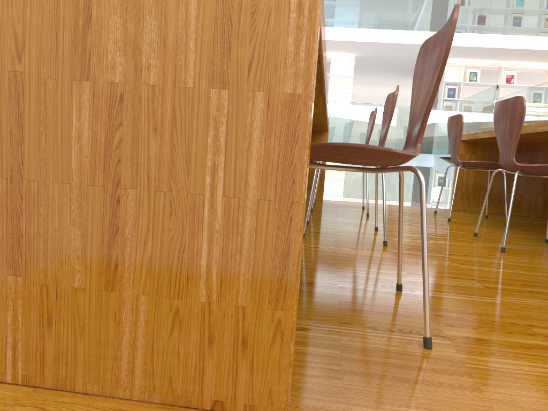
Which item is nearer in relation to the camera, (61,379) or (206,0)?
(206,0)

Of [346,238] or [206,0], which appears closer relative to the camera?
[206,0]

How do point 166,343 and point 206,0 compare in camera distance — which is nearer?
point 206,0

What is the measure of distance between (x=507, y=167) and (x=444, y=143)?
1574 mm

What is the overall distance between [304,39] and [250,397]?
49 centimetres

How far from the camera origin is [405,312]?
1184 mm

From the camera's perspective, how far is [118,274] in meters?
0.68

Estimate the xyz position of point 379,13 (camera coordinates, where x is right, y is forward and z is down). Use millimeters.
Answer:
(1819, 8209, -3318)

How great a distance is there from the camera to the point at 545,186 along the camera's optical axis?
371 cm

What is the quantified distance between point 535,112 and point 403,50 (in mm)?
4864

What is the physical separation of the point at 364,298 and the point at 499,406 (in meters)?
0.54

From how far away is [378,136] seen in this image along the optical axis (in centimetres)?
382

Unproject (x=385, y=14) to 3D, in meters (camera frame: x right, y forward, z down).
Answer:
(1.93, 8.19, -3.29)

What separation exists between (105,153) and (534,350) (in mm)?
935

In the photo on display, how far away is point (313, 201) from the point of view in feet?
10.0

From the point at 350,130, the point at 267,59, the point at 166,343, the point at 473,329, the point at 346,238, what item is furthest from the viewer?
the point at 350,130

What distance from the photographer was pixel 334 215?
9.64 feet

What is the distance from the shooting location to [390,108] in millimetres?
2202

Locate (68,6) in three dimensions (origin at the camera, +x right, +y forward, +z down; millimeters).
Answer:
(-278, 642, -270)

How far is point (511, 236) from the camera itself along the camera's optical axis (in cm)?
260

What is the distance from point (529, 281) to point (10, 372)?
1545 millimetres

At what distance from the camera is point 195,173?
0.65 metres

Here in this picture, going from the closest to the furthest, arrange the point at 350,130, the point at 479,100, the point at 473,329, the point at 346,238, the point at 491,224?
the point at 473,329, the point at 346,238, the point at 491,224, the point at 350,130, the point at 479,100
